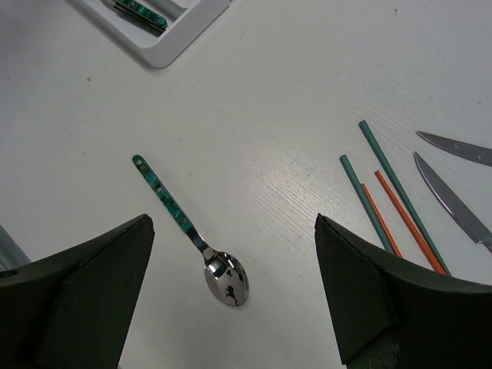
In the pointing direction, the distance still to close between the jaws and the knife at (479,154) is 0.16 m.
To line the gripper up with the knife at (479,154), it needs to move 0.26 m right.
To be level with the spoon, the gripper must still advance 0.05 m.
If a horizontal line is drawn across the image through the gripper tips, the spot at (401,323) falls below it.
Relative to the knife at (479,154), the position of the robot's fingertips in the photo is lower.
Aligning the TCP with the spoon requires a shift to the left.
